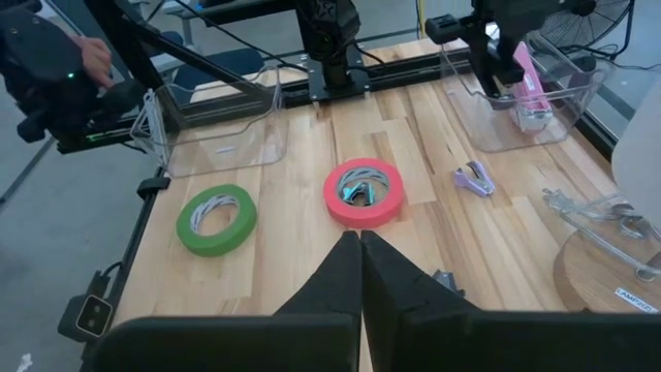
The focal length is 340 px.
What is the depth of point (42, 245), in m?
1.776
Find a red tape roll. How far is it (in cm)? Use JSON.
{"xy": [358, 217], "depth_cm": 46.7}
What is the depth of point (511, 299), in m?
0.379
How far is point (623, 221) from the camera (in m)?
0.374
